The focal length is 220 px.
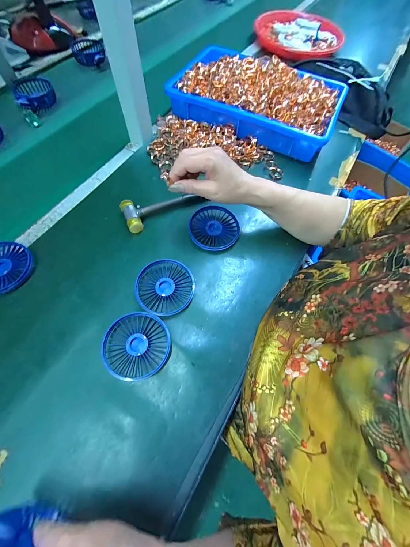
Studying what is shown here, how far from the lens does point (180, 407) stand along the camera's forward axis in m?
0.288

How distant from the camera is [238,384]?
0.989 ft

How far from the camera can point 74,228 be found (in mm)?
394

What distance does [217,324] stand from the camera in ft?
1.105

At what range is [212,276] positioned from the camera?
367 mm

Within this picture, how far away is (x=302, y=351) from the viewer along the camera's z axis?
22.1cm

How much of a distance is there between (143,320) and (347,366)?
0.822ft

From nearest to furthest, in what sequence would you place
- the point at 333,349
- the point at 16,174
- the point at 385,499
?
the point at 385,499, the point at 333,349, the point at 16,174

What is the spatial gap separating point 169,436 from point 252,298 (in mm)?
214

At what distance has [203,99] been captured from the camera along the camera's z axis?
46.5 centimetres

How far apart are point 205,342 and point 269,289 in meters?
0.133

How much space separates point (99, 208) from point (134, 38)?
27.3 cm

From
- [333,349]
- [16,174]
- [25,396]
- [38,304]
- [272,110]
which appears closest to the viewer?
[333,349]

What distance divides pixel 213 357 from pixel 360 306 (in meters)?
0.193

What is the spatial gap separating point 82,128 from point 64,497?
647mm

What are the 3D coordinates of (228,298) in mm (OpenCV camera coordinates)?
(37, 40, 353)

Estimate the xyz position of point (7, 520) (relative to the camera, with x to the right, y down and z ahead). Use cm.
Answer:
(-18.6, 23.3, 21.2)

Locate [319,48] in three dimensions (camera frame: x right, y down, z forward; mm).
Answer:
(353, -692, 688)

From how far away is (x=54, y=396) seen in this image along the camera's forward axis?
0.930 feet

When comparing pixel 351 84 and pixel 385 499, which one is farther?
pixel 351 84

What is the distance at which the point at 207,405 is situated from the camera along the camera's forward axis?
28.9 cm

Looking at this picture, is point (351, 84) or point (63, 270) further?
point (351, 84)

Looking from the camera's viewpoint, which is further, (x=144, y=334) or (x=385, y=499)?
(x=144, y=334)
